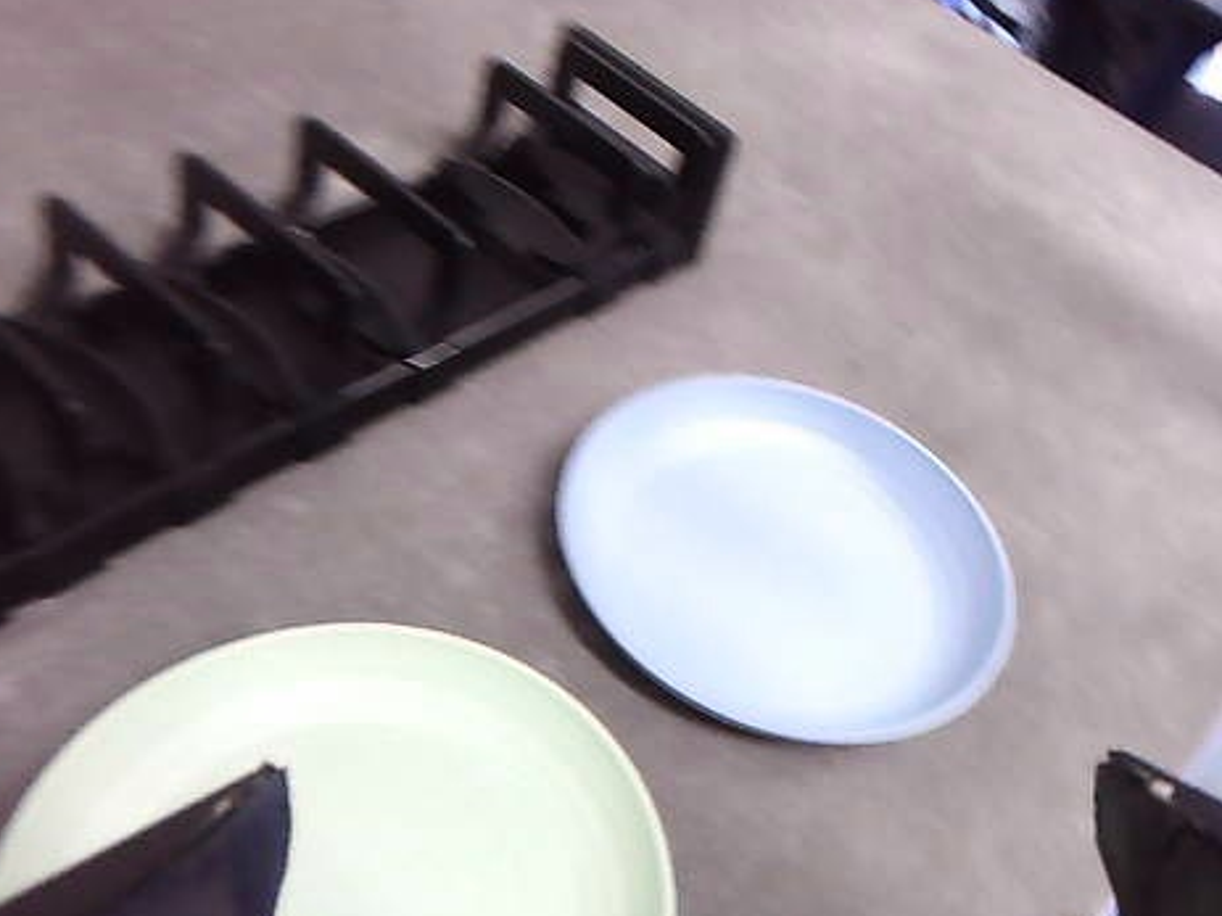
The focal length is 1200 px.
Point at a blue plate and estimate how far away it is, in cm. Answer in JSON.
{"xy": [782, 558], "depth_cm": 53.2}
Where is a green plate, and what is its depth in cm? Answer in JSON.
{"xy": [362, 901], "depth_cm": 38.6}
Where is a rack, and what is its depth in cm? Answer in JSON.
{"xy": [267, 291], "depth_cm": 53.4}
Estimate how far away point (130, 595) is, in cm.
44.2
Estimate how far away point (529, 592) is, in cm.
48.8
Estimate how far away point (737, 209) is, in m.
0.703
